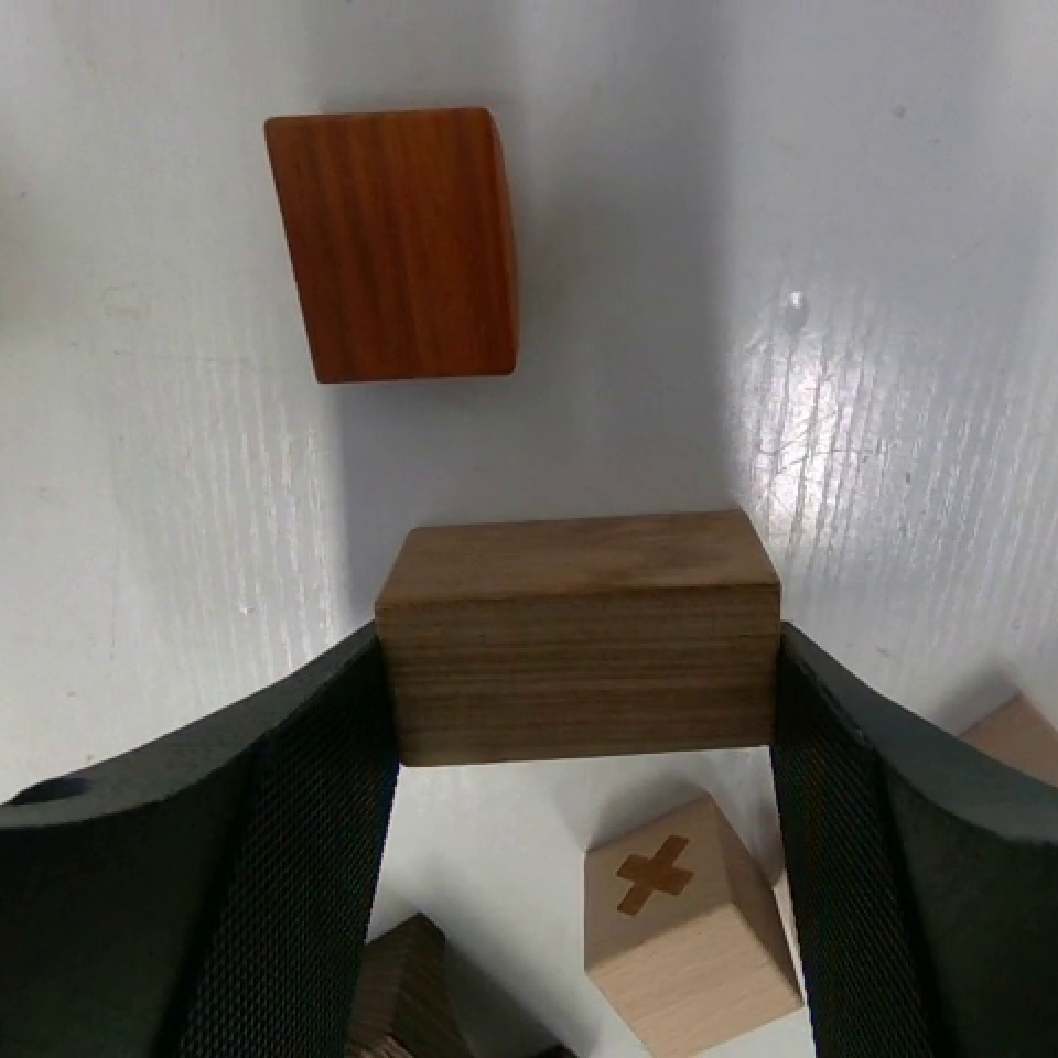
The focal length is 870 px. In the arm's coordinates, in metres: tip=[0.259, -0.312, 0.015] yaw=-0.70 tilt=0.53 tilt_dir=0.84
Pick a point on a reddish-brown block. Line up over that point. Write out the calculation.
Reddish-brown block: pixel (393, 199)
Going straight down, the gripper lands at: (588, 636)
Gap right in the picture ~ -0.026 m
Gap up in the picture ~ 0.070 m
Picture right, in the arm's axes = (cos(yaw), sin(yaw)) = (cos(-0.70), sin(-0.70)) = (0.765, -0.644)
Picture up, in the arm's axes = (-sin(yaw), cos(yaw)) = (0.644, 0.765)
Move = gap right * picture right + gap up * picture up = -0.026 * (0.765, -0.644) + 0.070 * (0.644, 0.765) = (0.025, 0.070) m
Target = tip + move = (0.259, -0.312) + (0.025, 0.070) = (0.284, -0.242) m
Length of the move = sqrt(0.025**2 + 0.070**2) = 0.074 m
Lined up before the move (within 0.02 m)? 0.074 >= 0.02, so no
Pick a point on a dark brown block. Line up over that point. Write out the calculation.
Dark brown block: pixel (594, 638)
Going straight down, the gripper lands at: (588, 636)
Gap right in the picture ~ 0.001 m
Gap up in the picture ~ 0.008 m
Picture right, in the arm's axes = (cos(yaw), sin(yaw)) = (cos(-0.70), sin(-0.70)) = (0.765, -0.644)
Picture up, in the arm's axes = (-sin(yaw), cos(yaw)) = (0.644, 0.765)
Move = gap right * picture right + gap up * picture up = 0.001 * (0.765, -0.644) + 0.008 * (0.644, 0.765) = (0.006, 0.005) m
Target = tip + move = (0.259, -0.312) + (0.006, 0.005) = (0.265, -0.307) m
Length of the move = sqrt(0.006**2 + 0.005**2) = 0.008 m
Lined up before the move (within 0.02 m)? 0.008 < 0.02, so yes
